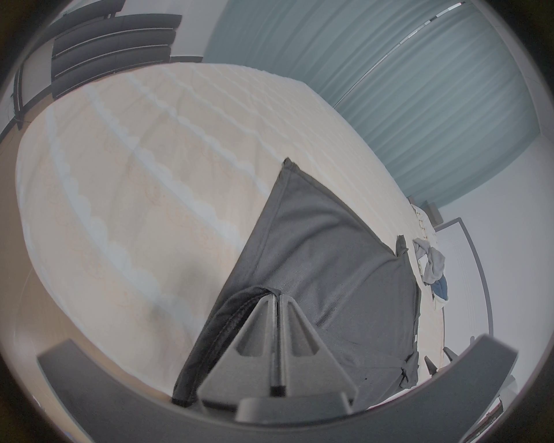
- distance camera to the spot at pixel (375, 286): 23.0 centimeters
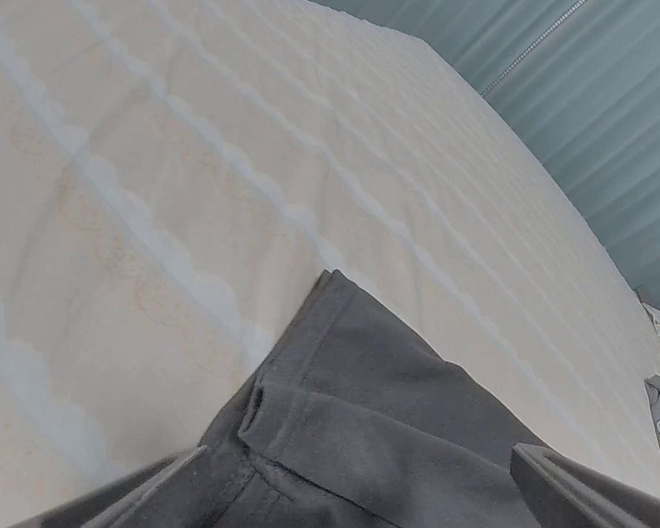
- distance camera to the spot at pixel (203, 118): 21.0 centimeters
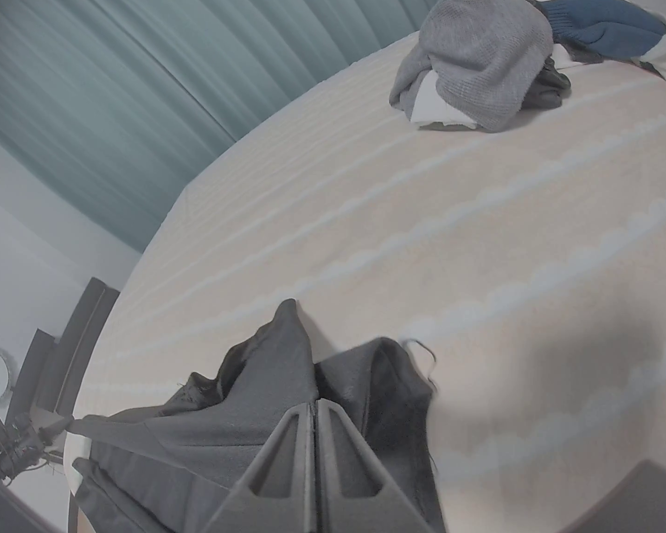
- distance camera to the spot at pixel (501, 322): 12.0 centimeters
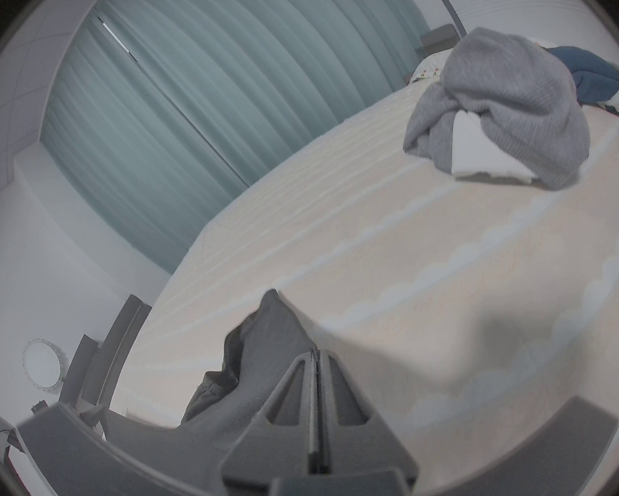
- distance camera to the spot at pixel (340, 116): 105.2 centimeters
